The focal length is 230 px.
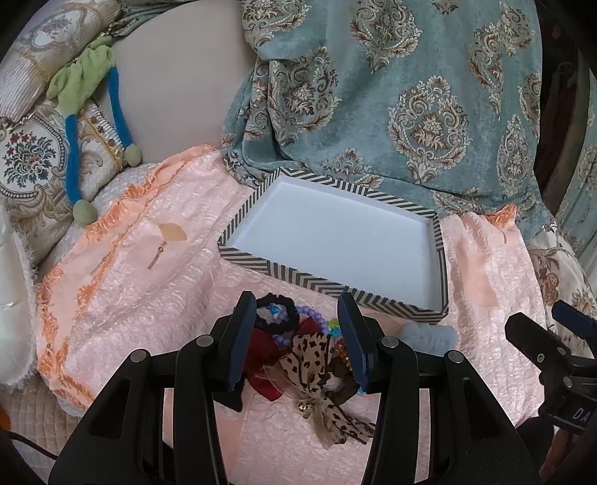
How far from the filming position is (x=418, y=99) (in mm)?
380

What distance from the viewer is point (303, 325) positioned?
248mm

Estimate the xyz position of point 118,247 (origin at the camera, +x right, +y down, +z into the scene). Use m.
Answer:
(-0.310, 0.005, 0.318)

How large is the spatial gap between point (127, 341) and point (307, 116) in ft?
1.705

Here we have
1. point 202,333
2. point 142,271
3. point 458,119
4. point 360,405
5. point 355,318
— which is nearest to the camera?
point 355,318

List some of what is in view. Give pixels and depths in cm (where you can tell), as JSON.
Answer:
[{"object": "purple bead string", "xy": [308, 311]}, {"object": "dark red bow", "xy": [263, 343], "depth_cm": 20.6}, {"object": "bumpy pink cloth", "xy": [141, 283], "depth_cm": 28.4}, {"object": "small bell", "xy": [303, 407], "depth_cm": 19.0}, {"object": "black hair tie", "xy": [279, 300]}]

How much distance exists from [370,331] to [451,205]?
0.484 metres

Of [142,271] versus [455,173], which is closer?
[142,271]

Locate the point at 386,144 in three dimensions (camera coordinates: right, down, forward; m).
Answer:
(0.196, -0.216, 0.438)

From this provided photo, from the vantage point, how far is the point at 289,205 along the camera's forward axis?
0.414 meters

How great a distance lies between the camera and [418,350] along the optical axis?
8.28 inches

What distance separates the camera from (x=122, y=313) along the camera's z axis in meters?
0.230

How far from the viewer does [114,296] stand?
0.862 feet

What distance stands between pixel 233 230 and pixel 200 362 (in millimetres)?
286

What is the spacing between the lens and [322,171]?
0.468 m

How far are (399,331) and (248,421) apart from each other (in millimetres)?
212

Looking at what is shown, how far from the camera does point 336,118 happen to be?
0.428m

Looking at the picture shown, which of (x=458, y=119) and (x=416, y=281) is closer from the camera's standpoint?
(x=416, y=281)
